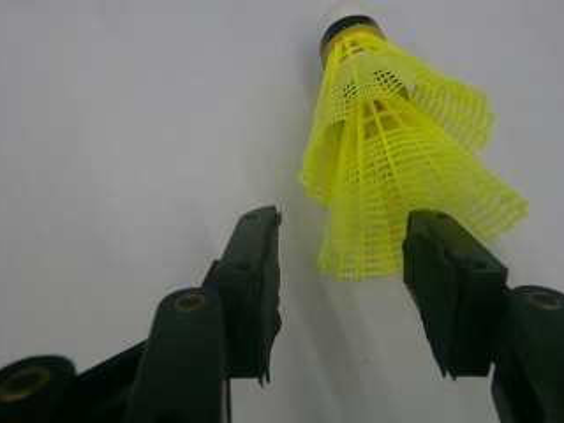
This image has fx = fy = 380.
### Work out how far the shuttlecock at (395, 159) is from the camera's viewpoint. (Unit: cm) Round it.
Maybe 11 cm.

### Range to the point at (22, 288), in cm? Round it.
Maybe 14 cm.

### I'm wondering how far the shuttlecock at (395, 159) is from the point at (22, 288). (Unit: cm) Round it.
Close to 14 cm.

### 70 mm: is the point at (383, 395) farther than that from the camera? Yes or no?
yes

